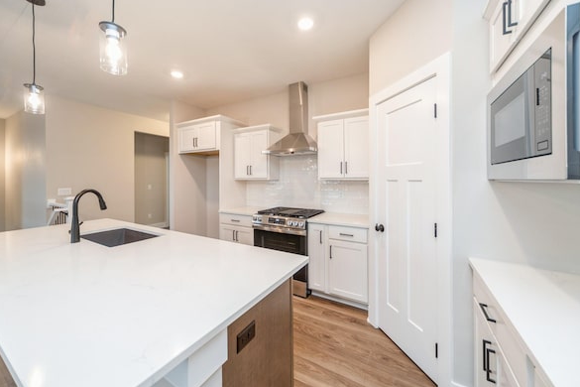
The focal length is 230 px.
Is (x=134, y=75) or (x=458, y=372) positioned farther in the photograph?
(x=134, y=75)

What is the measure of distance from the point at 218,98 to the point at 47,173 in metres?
3.06

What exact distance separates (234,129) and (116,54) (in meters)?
2.37

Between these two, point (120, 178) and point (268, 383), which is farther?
point (120, 178)

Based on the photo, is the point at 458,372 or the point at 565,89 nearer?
the point at 565,89

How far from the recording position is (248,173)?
11.7 ft

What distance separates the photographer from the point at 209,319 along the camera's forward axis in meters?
0.77

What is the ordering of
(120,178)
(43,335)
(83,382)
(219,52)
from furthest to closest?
(120,178)
(219,52)
(43,335)
(83,382)

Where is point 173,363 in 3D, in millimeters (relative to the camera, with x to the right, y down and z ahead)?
(-302, 435, 600)

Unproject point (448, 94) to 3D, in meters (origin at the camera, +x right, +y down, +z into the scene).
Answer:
(0.97, -0.61, 1.46)

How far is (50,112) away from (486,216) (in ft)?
18.8

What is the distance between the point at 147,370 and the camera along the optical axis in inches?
21.8

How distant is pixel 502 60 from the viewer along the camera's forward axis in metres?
1.16

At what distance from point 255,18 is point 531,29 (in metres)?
1.86

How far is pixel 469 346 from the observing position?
1.46m

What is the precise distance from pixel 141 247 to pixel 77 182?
386 centimetres

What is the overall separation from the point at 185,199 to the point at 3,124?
16.3 feet

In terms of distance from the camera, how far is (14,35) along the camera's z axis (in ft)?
6.86

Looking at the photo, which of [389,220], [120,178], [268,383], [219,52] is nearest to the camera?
[268,383]

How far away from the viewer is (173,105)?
3.91m

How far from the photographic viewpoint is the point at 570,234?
1174mm

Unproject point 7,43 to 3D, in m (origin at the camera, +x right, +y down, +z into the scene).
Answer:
(-2.86, -1.52, 2.22)

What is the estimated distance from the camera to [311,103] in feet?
11.1
